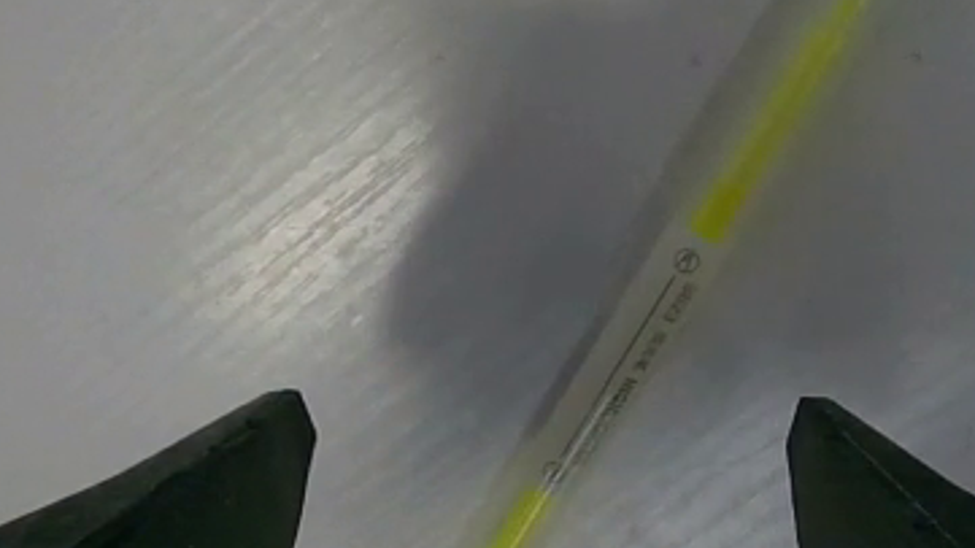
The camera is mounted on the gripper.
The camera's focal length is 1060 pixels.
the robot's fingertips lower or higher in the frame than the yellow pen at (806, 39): Lower.
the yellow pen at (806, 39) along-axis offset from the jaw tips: 39 millimeters.
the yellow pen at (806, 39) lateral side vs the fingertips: Right.
